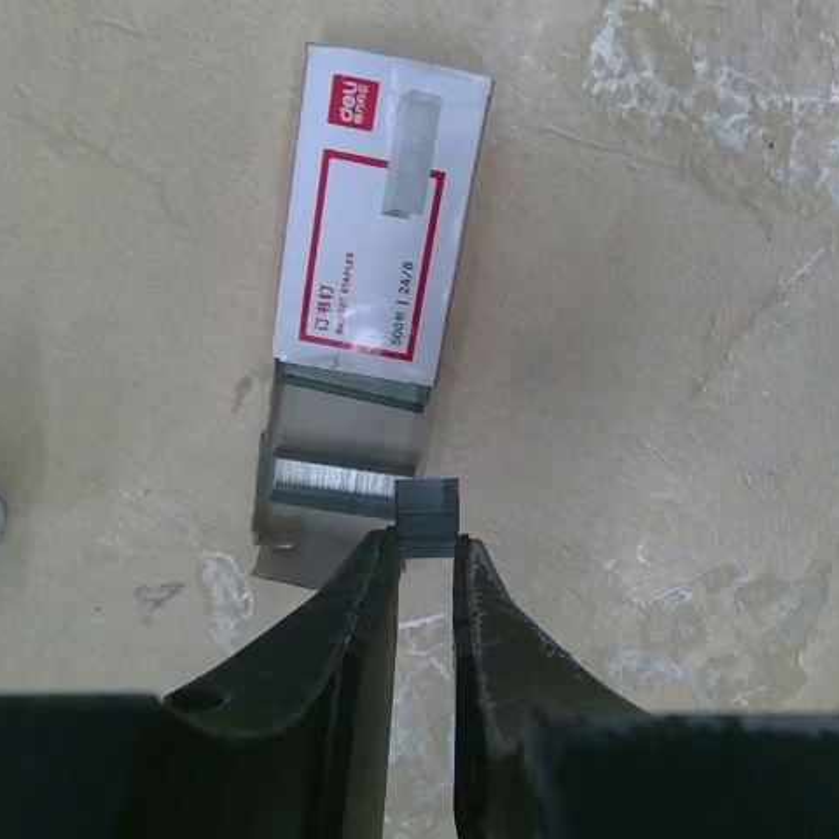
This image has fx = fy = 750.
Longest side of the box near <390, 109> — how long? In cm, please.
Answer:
Probably 6.8 centimetres.
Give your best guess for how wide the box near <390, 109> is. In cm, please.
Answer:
Something like 3.8 centimetres.
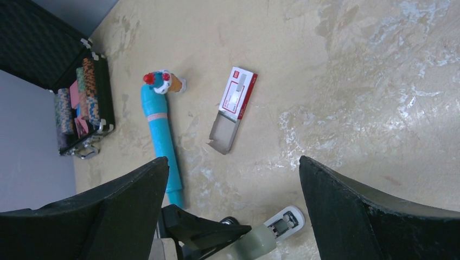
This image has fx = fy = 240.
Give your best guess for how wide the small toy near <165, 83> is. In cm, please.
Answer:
Something like 3.8 centimetres.
